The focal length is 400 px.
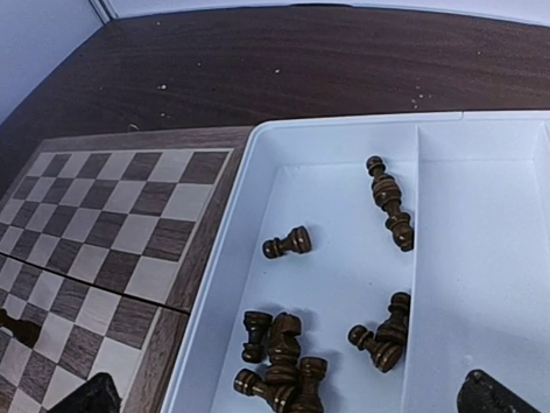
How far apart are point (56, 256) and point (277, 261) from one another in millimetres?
173

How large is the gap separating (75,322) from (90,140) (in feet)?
0.645

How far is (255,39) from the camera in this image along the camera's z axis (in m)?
0.422

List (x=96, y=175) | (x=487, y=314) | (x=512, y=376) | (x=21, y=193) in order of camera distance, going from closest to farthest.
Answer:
(x=512, y=376)
(x=487, y=314)
(x=96, y=175)
(x=21, y=193)

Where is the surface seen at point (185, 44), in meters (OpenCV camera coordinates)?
(-0.116, -0.207, 0.473)

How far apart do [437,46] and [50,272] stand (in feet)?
1.239

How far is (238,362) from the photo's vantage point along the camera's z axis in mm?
203

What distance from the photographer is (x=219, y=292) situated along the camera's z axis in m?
0.207

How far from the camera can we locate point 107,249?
25.8cm

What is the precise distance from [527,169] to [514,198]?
0.026 metres

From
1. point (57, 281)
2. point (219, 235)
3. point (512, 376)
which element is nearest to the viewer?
point (512, 376)

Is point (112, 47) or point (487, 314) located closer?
point (487, 314)

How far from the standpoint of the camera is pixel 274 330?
0.659ft

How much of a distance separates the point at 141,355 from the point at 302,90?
9.76 inches

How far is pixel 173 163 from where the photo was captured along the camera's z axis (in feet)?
0.953

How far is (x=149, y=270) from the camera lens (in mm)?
236

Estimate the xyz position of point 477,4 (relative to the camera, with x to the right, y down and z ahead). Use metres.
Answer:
(0.216, -0.215, 0.347)

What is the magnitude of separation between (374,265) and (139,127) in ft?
0.926

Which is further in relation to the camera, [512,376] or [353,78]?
[353,78]

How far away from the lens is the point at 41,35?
24.02 inches

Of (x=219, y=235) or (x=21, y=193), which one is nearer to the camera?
(x=219, y=235)

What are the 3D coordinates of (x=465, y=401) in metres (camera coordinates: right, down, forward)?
(0.051, 0.053, 0.090)

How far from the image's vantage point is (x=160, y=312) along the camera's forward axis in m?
0.215
